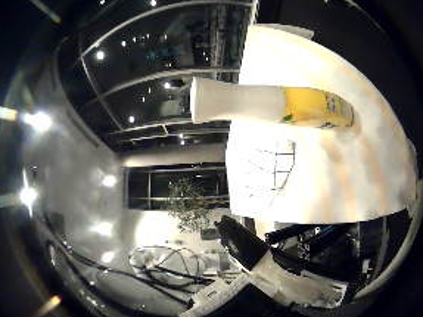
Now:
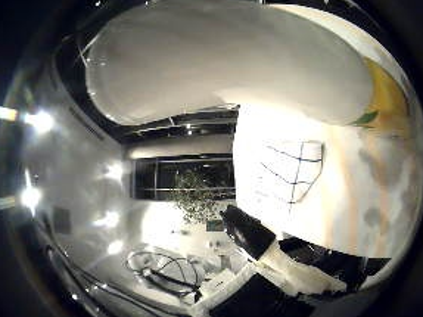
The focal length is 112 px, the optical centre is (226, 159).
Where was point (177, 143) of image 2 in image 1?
[170, 153]
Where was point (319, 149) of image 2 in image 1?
[291, 148]
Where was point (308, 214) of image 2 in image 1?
[290, 200]
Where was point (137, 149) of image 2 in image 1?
[131, 158]
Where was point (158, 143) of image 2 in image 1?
[151, 152]
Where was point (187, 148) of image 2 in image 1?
[180, 157]
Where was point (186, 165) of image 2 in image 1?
[179, 175]
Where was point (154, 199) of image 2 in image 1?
[147, 208]
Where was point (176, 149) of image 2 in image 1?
[169, 158]
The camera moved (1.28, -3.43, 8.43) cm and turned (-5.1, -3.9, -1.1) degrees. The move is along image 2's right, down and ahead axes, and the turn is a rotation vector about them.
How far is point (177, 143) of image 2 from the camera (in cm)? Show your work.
Same point in image 1: (170, 153)
Lens distortion: small
With the camera's turn undone = (170, 153) rotated by (5.1, 3.9, 1.1) degrees = (179, 142)
Disparity in x = 179 - 177 = 2 px, too small to triangulate
Depth by eye ≈ 280.2 cm
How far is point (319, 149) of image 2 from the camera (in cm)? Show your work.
Same point in image 1: (291, 148)
Lens distortion: too large to triangulate
Depth by eye ≈ 18.9 cm
